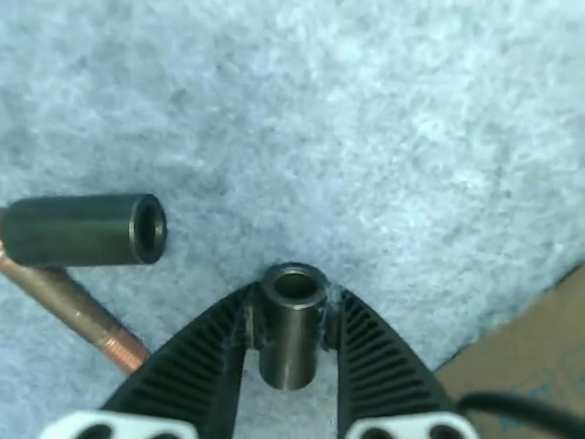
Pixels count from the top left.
Operator: How broad is the dark metal sleeve (metres)? Leave out the unit.
Robot: 0.015
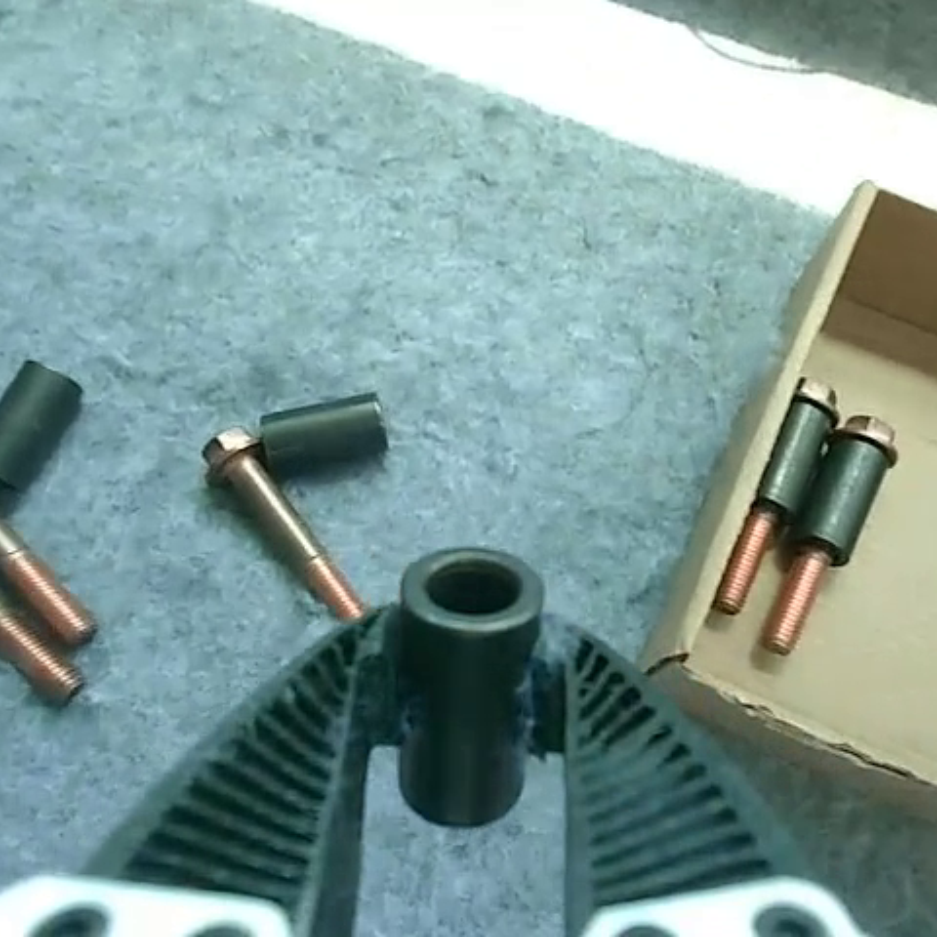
Operator: How broad is the black sleeve located at column 469, row 705 (metres)? Leave out the unit.
Robot: 0.017
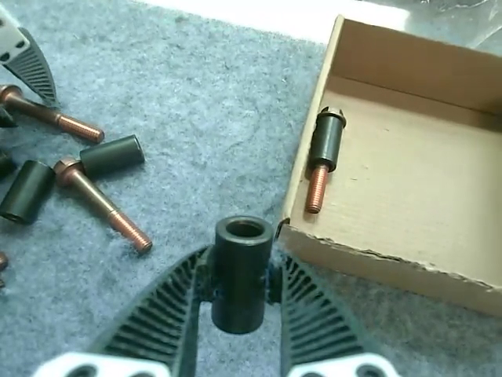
Operator: How broad is the upright black sleeve (metres)? Leave out the unit.
Robot: 0.019
